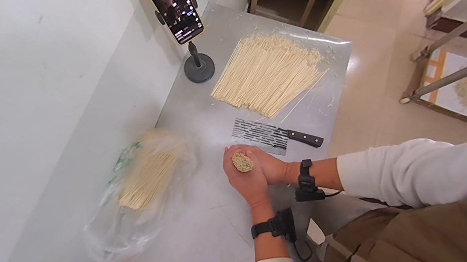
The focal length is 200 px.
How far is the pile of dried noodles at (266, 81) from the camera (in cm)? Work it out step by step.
Opposite edges: (236, 45), (318, 80)
Actual span: about 33.0 cm
Span in pixels = sqrt((318 - 236)^2 + (80 - 45)^2) = 89 px
Distance = focal length * actual span / span in pixels = 200 * 33.0 / 89 = 74.2 cm
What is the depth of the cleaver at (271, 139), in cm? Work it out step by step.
Opposite edges: (233, 127), (320, 146)
Actual span: about 31.0 cm
Span in pixels = sqrt((320 - 233)^2 + (146 - 127)^2) = 89 px
Distance = focal length * actual span / span in pixels = 200 * 31.0 / 89 = 69.7 cm
